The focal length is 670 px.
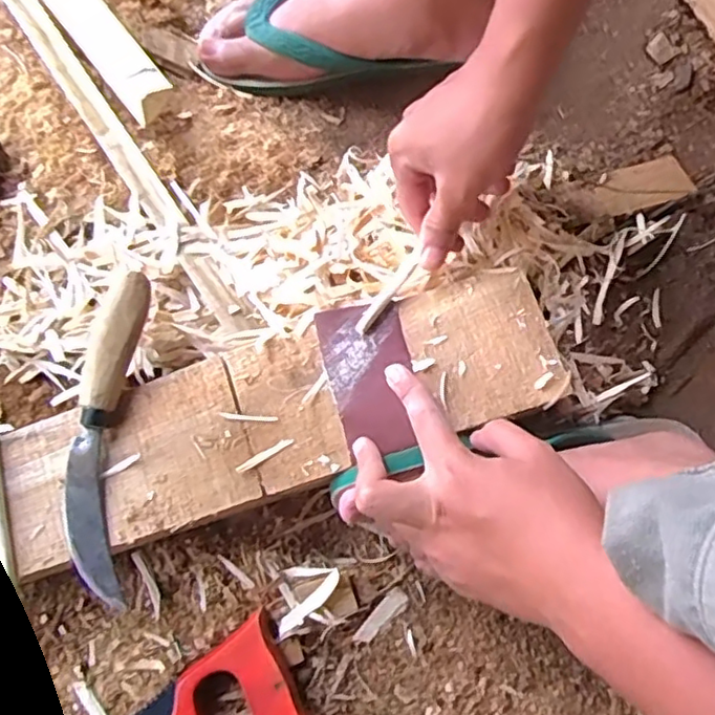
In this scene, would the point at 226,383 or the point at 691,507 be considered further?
the point at 226,383

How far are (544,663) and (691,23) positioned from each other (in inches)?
19.41

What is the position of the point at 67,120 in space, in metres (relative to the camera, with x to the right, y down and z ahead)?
(-0.215, -0.176, 0.493)

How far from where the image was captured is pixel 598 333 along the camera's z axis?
47.1cm

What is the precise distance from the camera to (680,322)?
0.491 m

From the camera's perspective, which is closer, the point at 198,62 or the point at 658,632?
the point at 658,632

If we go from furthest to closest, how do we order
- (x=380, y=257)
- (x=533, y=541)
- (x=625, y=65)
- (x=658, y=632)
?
(x=625, y=65)
(x=380, y=257)
(x=533, y=541)
(x=658, y=632)

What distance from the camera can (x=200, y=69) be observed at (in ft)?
1.743

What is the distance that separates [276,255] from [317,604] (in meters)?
0.235

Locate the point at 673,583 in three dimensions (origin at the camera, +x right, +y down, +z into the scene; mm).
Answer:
(118, 84, 249)

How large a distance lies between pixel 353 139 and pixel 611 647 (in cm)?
40.5

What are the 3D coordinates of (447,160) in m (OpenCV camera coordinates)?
(0.052, -0.114, 0.386)

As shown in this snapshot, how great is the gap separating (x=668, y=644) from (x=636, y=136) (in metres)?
0.391

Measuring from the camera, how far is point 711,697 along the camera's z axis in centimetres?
26.1

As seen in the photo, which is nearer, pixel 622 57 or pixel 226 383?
pixel 226 383

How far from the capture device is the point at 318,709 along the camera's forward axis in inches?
16.96

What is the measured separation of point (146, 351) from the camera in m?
0.444

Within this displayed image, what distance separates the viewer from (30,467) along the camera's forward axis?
1.342ft

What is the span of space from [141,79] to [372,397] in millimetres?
264

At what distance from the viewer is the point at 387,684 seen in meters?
0.444

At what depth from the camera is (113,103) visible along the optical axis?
50.6 centimetres

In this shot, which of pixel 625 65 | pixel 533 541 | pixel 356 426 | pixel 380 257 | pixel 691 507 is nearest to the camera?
pixel 691 507

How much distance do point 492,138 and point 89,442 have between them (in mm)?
296
